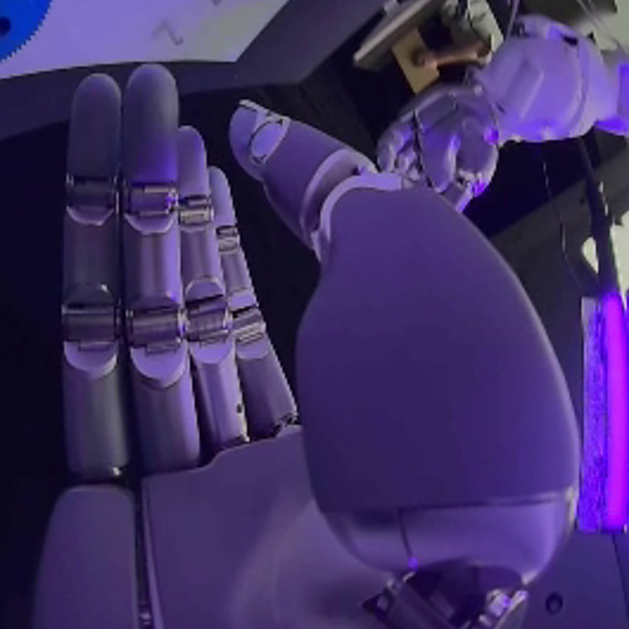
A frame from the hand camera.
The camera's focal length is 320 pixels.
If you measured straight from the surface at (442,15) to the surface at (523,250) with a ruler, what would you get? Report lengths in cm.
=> approx 172.1 cm
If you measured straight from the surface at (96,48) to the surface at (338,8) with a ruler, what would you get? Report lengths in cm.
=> approx 41.5 cm
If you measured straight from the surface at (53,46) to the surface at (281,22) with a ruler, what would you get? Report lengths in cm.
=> approx 31.3 cm
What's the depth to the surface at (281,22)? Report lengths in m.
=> The camera is 0.349 m from the surface at (281,22).
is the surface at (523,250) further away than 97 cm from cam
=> yes
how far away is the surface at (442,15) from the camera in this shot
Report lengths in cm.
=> Approximately 142.3 cm.
